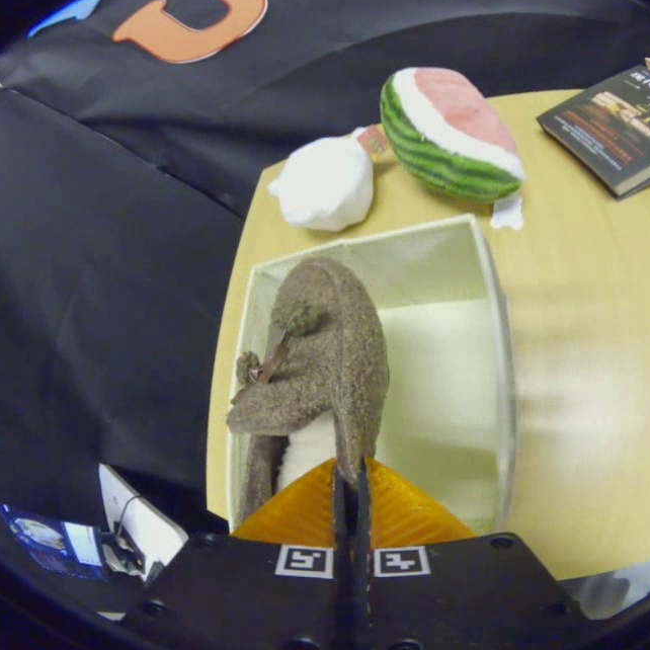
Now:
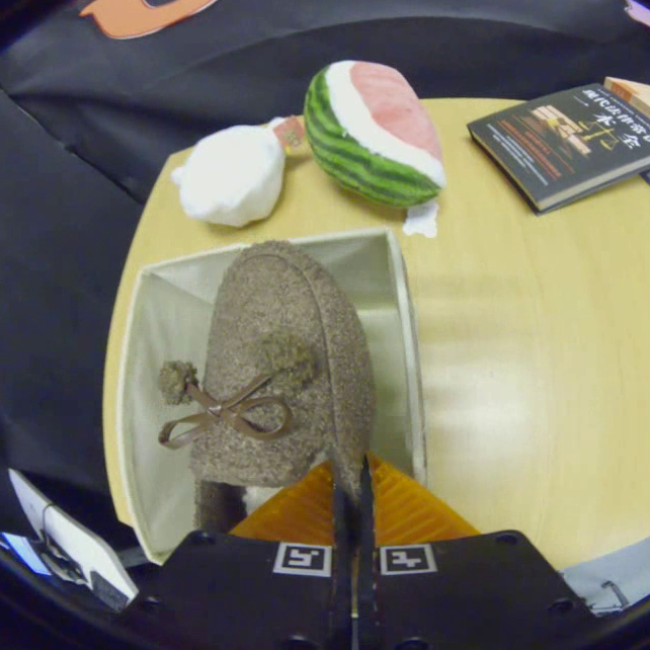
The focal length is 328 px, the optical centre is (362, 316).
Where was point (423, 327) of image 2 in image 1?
[515, 318]
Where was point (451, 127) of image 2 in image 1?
[522, 122]
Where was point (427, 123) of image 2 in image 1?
[496, 120]
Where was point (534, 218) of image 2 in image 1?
[614, 203]
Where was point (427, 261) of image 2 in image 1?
[516, 253]
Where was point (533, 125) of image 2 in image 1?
[596, 112]
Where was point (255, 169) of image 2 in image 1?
[346, 177]
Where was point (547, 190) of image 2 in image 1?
[621, 175]
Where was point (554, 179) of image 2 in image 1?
[626, 164]
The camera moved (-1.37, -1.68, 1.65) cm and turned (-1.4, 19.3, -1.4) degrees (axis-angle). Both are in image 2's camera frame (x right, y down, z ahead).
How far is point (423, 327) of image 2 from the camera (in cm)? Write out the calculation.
Match in image 1: (515, 318)
Lens distortion: too large to triangulate
Estimated depth: about 32.9 cm
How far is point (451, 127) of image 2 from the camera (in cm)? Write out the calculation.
Match in image 1: (522, 122)
Lens distortion: too large to triangulate
Estimated depth: about 42.0 cm
